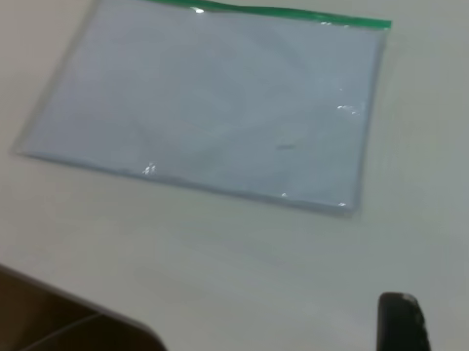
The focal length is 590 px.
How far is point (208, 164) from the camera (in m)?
0.548
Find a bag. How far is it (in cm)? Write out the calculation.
Pixel: (208, 97)
Opposite edges: (61, 64), (369, 118)
Size in pixels = √((369 − 61)² + (118 − 64)²) = 313 px
True size ≈ 31.3 cm
Depth = focal length × true size ÷ size in pixels = 590 × 31.3 ÷ 313 = 59.0 cm
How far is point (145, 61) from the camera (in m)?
0.607
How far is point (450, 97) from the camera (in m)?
0.613
